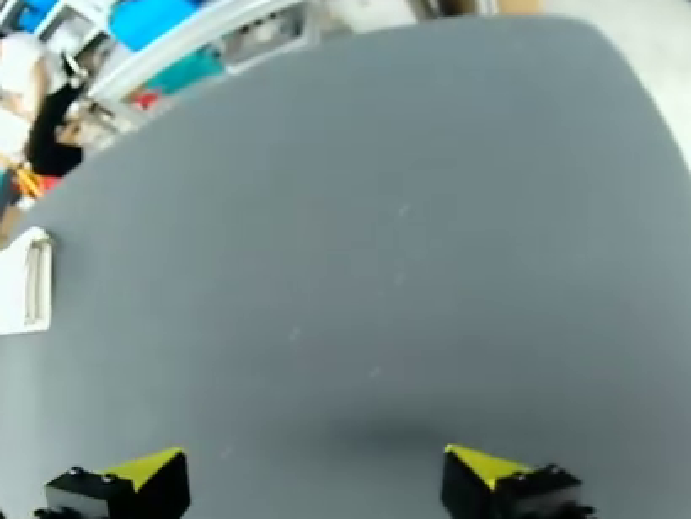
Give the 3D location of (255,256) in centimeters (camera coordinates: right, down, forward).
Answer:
(-7.3, -0.3, 28.4)

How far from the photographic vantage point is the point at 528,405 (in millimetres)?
180

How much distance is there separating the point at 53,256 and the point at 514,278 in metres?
0.63

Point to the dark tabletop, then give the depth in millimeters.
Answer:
[398,238], 247 millimeters

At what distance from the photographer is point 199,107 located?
40.5cm

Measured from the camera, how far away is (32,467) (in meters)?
0.32

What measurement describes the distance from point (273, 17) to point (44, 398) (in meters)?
1.33

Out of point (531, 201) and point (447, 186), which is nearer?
point (531, 201)

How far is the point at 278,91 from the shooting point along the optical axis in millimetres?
355

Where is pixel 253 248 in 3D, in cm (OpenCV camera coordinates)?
(-7.5, -1.0, 28.7)

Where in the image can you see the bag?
(16, 285)

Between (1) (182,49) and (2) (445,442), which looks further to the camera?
(1) (182,49)

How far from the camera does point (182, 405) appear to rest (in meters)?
0.26

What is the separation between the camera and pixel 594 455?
0.502ft

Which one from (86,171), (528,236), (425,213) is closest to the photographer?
(528,236)

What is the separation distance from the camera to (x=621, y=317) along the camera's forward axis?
0.18 meters

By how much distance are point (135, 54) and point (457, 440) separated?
967 millimetres

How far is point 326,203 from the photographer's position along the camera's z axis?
0.915ft

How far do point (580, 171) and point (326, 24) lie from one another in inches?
44.83
